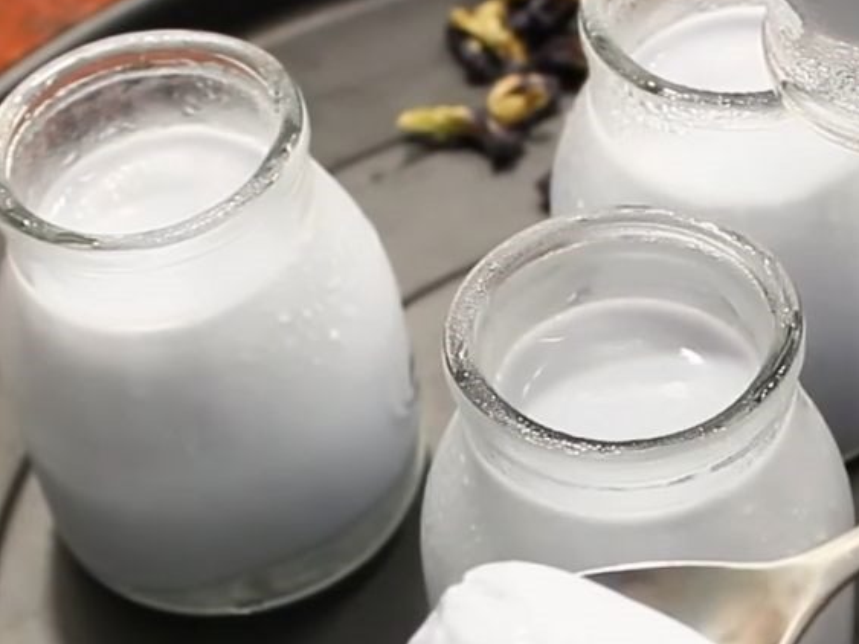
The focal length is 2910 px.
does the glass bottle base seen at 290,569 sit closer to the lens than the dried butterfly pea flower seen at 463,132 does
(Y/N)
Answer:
Y
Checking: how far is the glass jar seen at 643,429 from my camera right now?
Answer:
40.3 centimeters
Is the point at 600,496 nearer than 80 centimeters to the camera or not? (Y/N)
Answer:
Y
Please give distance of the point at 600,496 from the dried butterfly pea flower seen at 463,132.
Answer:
16.7 centimeters
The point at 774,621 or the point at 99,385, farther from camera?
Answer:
the point at 99,385
